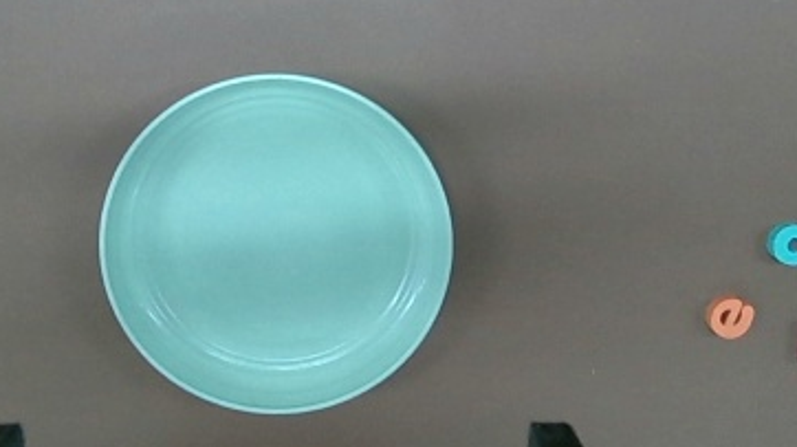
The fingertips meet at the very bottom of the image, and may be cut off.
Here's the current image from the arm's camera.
Prompt: Am I, at my fingertips, closer than 150 mm to the green plate located at (274, 243)?
Response: no

